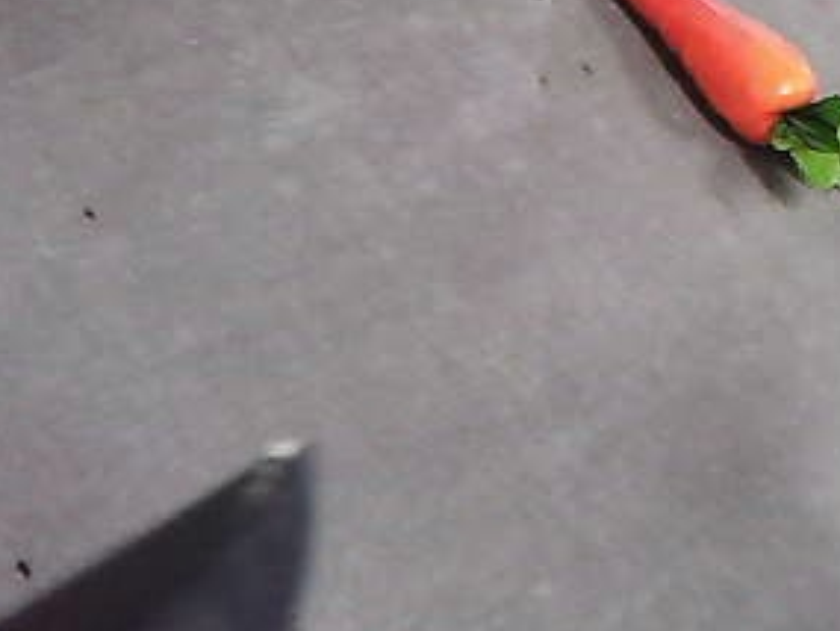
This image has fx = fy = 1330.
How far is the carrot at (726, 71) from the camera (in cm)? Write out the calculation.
Physical size ≈ 4.1 cm
Endpoints: (707, 101), (759, 22)
Size in the image = √((759 - 707)² + (101 - 22)²) = 95 px
Depth = focal length × physical size / size in the image = 1330 × 4.1 / 95 = 57.4 cm
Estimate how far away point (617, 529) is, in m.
0.42
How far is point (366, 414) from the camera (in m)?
0.41
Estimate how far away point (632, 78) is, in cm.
57.1
